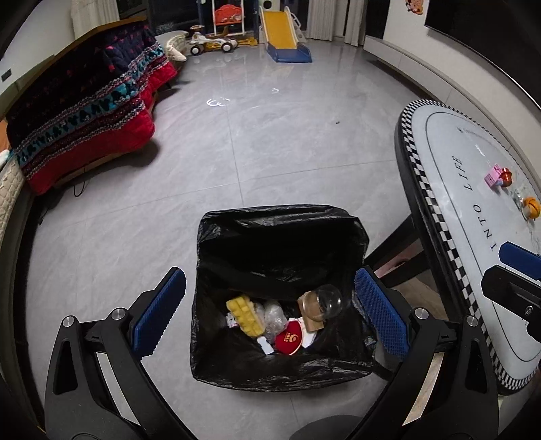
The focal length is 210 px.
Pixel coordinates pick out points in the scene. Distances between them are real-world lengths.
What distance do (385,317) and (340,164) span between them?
813mm

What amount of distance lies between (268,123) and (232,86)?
55.7cm

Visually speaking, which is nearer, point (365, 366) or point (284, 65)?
point (365, 366)

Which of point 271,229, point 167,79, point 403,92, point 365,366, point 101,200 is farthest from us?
point 403,92

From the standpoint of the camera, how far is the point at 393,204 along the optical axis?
71.2 centimetres

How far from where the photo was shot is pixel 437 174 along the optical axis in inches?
9.01

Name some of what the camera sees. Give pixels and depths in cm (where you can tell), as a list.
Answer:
- black bin bag (280,244): 44.5 cm
- yellow sponge (244,314): 41.8 cm
- clear jar (320,301)

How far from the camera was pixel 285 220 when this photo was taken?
413mm

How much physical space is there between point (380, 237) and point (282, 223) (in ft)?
1.367

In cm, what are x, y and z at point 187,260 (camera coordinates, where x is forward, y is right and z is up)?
(58.7, -25.6, -13.1)

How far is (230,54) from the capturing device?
5.627ft

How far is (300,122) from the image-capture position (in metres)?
0.959

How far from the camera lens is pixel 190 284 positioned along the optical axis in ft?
1.800

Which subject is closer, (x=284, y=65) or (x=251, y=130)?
(x=251, y=130)

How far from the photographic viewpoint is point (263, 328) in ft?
1.415

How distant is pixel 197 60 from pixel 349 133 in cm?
184.1

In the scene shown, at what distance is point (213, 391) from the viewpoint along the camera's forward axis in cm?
38.5

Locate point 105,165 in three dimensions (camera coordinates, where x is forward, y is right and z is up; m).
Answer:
(0.812, -0.871, 0.265)
